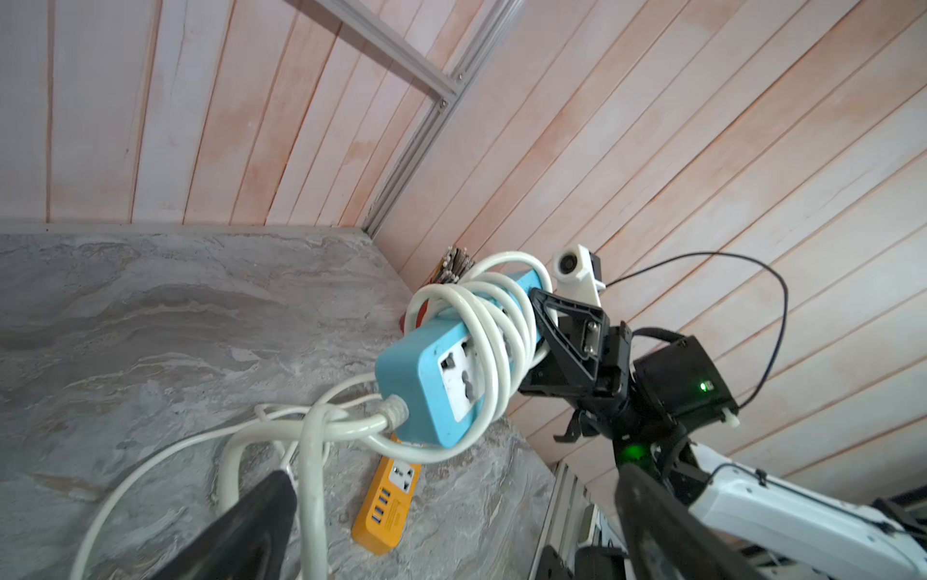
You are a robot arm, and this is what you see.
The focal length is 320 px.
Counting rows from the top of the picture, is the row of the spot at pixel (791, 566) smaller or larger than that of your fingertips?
larger

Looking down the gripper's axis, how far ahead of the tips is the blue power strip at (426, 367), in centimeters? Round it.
6

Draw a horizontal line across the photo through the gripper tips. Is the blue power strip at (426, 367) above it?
yes

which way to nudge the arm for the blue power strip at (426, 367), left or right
left

